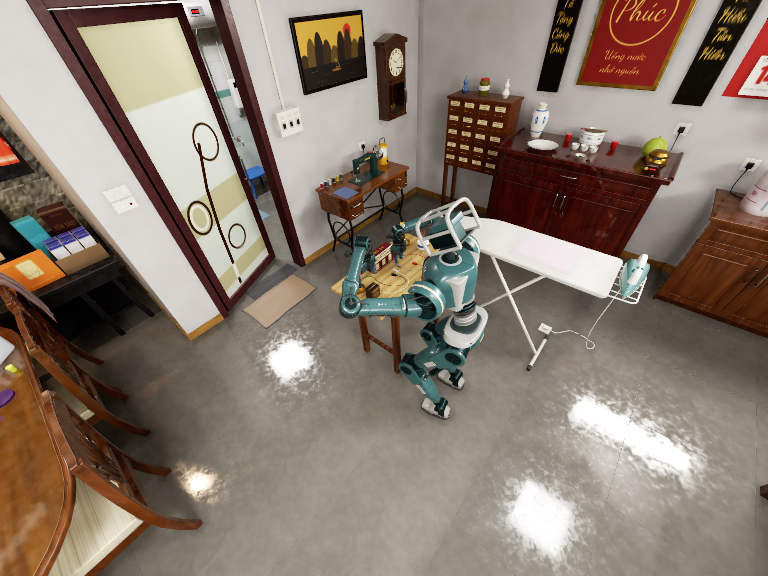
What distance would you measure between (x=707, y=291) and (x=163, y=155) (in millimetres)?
4102

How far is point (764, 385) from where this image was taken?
6.926 feet

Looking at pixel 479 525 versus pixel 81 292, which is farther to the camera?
pixel 81 292

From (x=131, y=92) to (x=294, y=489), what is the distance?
2.525 metres

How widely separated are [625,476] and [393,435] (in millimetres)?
1338

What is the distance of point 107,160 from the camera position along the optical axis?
1.799m

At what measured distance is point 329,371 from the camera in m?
2.379

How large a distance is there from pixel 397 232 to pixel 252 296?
1.886m

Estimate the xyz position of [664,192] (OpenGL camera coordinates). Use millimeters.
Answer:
(2391, 814, -2659)

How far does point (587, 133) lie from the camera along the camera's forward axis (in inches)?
101.81

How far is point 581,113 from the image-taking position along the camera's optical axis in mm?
2725

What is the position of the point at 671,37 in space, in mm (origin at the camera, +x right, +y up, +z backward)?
(1981, 1726, -2149)

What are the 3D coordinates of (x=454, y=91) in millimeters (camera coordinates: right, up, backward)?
(750, 2089, -3317)

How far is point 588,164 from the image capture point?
2415mm

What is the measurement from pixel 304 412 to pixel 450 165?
321.1 cm

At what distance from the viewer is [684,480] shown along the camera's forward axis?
174.4 cm

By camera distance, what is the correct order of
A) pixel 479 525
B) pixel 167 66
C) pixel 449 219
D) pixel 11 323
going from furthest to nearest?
pixel 11 323 → pixel 167 66 → pixel 479 525 → pixel 449 219

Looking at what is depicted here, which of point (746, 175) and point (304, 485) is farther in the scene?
point (746, 175)

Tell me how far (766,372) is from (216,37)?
239.94 inches

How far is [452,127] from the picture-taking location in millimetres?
3266

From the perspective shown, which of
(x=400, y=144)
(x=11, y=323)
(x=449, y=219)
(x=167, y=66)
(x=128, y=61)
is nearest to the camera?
(x=449, y=219)

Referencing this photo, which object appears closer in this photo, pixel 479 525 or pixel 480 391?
pixel 479 525

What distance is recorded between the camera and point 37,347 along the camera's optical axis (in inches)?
57.83
